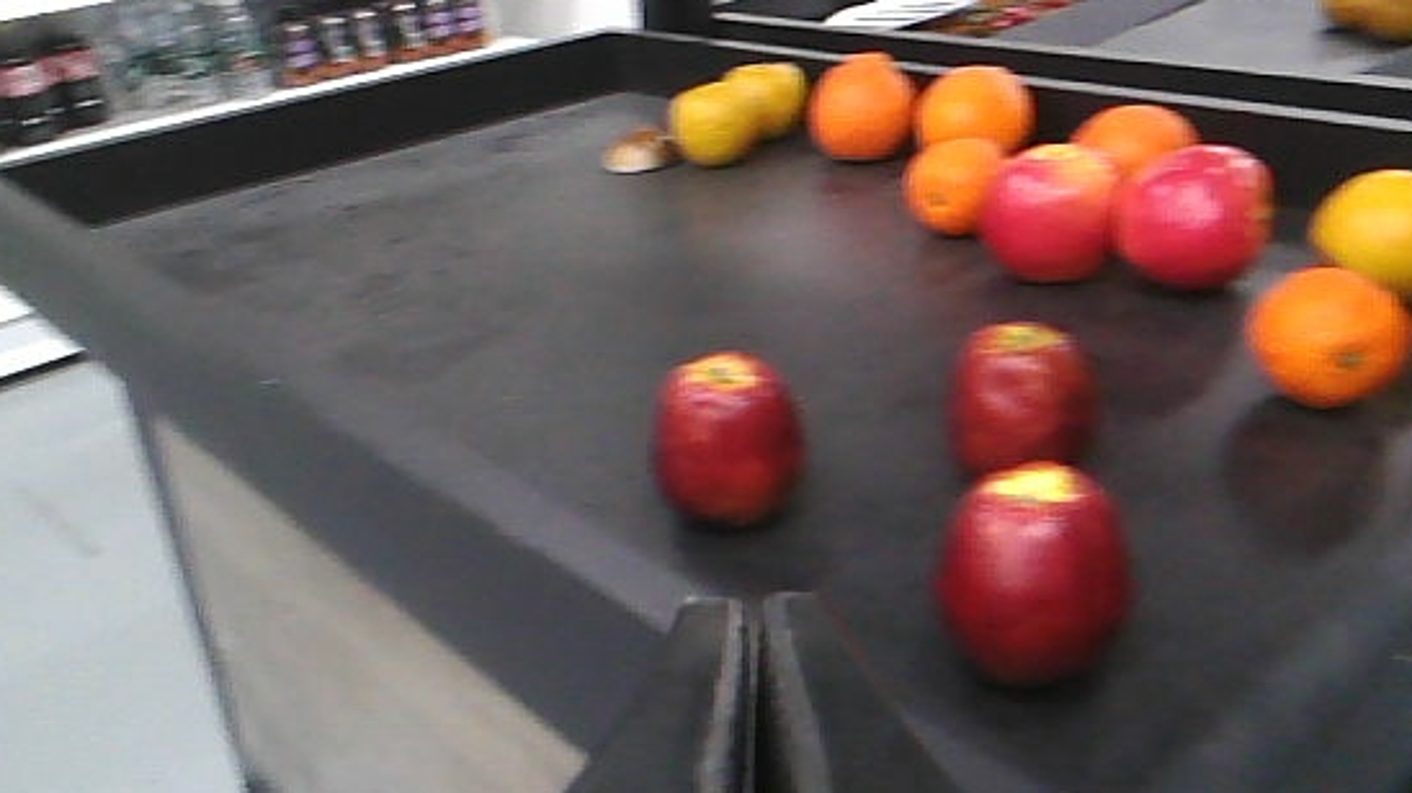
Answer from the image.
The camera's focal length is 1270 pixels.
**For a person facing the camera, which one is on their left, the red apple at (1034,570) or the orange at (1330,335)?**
The orange

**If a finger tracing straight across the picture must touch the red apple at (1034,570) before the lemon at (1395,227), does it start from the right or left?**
Left

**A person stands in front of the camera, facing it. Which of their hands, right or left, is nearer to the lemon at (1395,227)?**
Left

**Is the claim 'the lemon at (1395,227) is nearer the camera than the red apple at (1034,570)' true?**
No

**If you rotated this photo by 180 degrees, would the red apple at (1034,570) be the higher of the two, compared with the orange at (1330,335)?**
Yes

